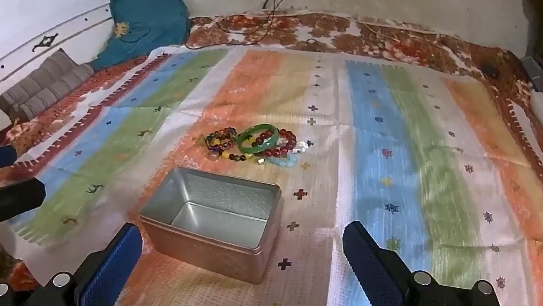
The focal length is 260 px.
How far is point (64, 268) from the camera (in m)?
0.253
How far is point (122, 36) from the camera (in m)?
0.921
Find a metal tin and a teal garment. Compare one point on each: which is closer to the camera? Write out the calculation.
Metal tin: at (218, 223), depth ≈ 32.3 cm
Teal garment: at (151, 18), depth ≈ 97.4 cm
Comparison: 32.3 < 97.4
Answer: metal tin
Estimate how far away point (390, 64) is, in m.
0.693
